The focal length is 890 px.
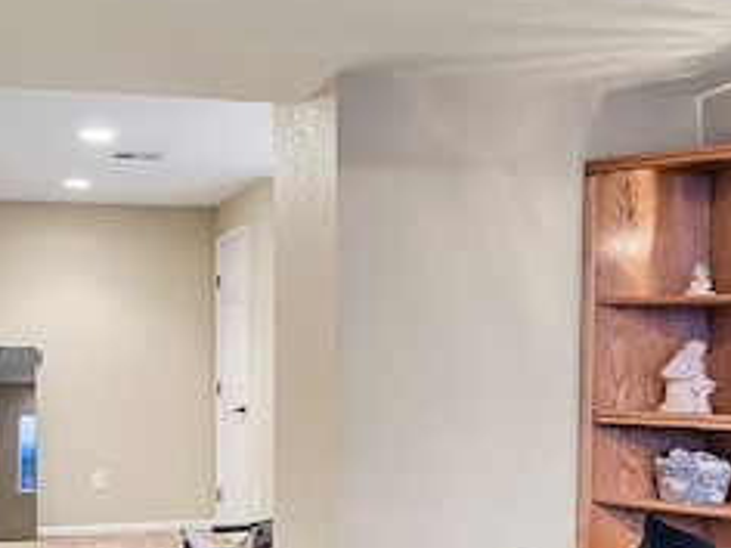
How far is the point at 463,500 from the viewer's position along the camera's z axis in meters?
2.76

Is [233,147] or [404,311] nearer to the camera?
[404,311]

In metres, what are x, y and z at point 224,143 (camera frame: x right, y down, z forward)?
(-0.75, -0.66, 4.61)

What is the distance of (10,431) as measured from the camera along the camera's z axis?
5.63 meters

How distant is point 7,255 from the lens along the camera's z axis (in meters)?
5.84

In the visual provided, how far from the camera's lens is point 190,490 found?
20.4 feet

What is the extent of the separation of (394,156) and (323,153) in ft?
0.71

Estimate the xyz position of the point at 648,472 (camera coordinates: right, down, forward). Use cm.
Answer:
(87, 65, 304)

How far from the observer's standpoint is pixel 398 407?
106 inches

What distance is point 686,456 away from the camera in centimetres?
294

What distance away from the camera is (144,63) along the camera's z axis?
250 centimetres

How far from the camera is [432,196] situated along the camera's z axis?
2.78 meters

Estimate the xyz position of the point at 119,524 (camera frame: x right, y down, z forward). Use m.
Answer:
(-1.76, 1.80, 6.00)

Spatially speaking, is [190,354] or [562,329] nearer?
[562,329]

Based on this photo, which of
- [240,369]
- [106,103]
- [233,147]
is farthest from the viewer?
[240,369]

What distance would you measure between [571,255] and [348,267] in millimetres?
743

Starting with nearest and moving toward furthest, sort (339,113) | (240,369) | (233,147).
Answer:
(339,113)
(233,147)
(240,369)

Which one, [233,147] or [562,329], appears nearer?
[562,329]

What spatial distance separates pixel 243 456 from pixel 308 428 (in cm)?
314

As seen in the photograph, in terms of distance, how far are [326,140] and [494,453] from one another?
1081 millimetres

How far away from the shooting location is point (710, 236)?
317 centimetres

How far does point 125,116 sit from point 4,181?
1706mm

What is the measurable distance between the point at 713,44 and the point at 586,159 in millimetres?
463
